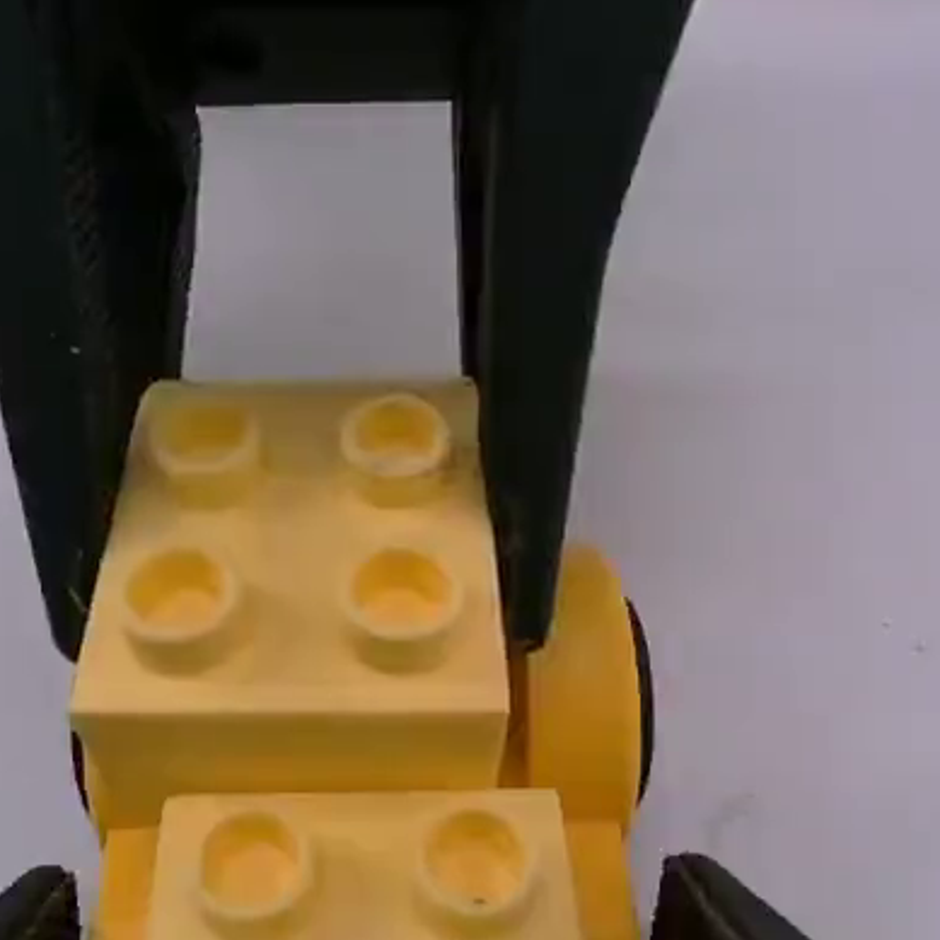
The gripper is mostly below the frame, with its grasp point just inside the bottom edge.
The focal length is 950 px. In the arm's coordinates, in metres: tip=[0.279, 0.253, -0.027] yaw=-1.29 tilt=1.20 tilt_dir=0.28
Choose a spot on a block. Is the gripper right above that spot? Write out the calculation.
Block: at (298, 631)
Spot straight below the gripper: (379, 916)
Gap right in the picture ~ -0.006 m
Gap up in the picture ~ 0.007 m
Picture right, in the arm's axes = (cos(yaw), sin(yaw)) = (cos(-1.29), sin(-1.29)) = (0.277, -0.961)
Picture up, in the arm's axes = (-sin(yaw), cos(yaw)) = (0.961, 0.277)
Move = gap right * picture right + gap up * picture up = -0.006 * (0.277, -0.961) + 0.007 * (0.961, 0.277) = (0.005, 0.008) m
Target = tip + move = (0.279, 0.253) + (0.005, 0.008) = (0.284, 0.261) m
Distance to move = sqrt(0.005**2 + 0.008**2) = 0.009 m
Lined up (within 0.02 m)? 0.009 < 0.02, so yes
